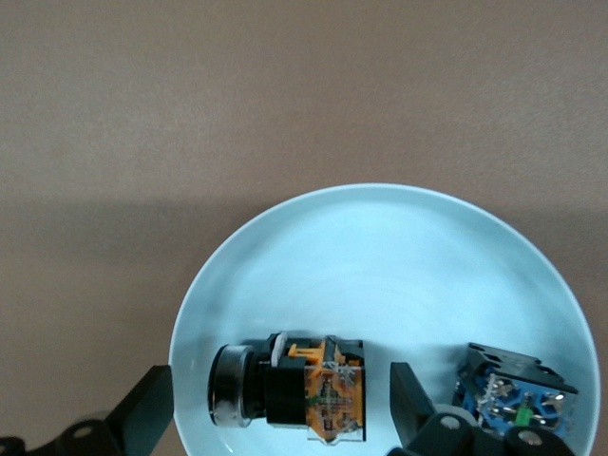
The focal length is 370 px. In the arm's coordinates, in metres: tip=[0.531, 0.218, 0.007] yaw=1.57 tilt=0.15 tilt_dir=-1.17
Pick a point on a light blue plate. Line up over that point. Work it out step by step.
Light blue plate: at (381, 237)
Where the gripper would land: (284, 371)
Error right in the picture ≈ 0.043 m
Error up in the picture ≈ 0.058 m
Picture right, in the arm's axes = (cos(yaw), sin(yaw)) = (cos(1.57), sin(1.57)) = (0.001, 1.000)
Picture up, in the arm's axes = (-sin(yaw), cos(yaw)) = (-1.000, 0.001)
Move = error right · picture right + error up · picture up = 0.043 · (0.001, 1.000) + 0.058 · (-1.000, 0.001) = (-0.058, 0.043) m
New position = tip + move = (0.531, 0.218) + (-0.058, 0.043) = (0.473, 0.261) m
Length of the move = √((-0.058)² + 0.043²) = 0.072 m
Lined up already (within 0.02 m)? 0.072 ≥ 0.02, so no
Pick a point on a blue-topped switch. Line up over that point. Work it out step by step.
Blue-topped switch: at (517, 400)
Where the gripper would land: (284, 371)
Error right in the picture ≈ 0.095 m
Error up in the picture ≈ -0.003 m
Picture right, in the arm's axes = (cos(yaw), sin(yaw)) = (cos(1.57), sin(1.57)) = (0.001, 1.000)
Picture up, in the arm's axes = (-sin(yaw), cos(yaw)) = (-1.000, 0.001)
Move = error right · picture right + error up · picture up = 0.095 · (0.001, 1.000) + (-0.003) · (-1.000, 0.001) = (0.003, 0.095) m
New position = tip + move = (0.531, 0.218) + (0.003, 0.095) = (0.534, 0.313) m
Length of the move = √(0.003² + 0.095²) = 0.095 m
Lined up already (within 0.02 m)? 0.095 ≥ 0.02, so no
